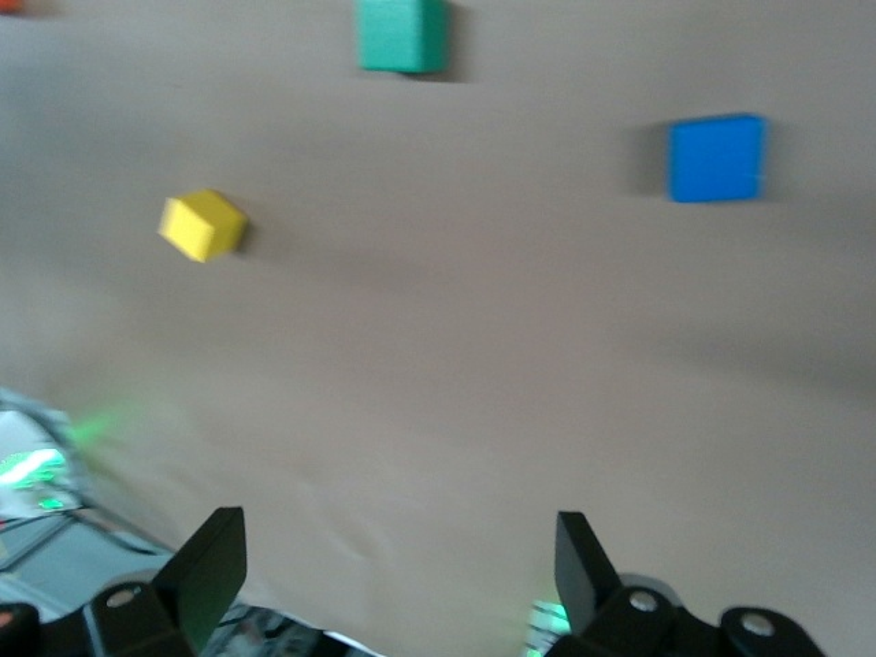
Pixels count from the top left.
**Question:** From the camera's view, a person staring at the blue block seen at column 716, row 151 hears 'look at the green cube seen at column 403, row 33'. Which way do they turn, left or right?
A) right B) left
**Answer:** B) left

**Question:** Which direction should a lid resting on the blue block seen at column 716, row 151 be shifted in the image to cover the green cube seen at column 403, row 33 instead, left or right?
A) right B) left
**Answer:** B) left

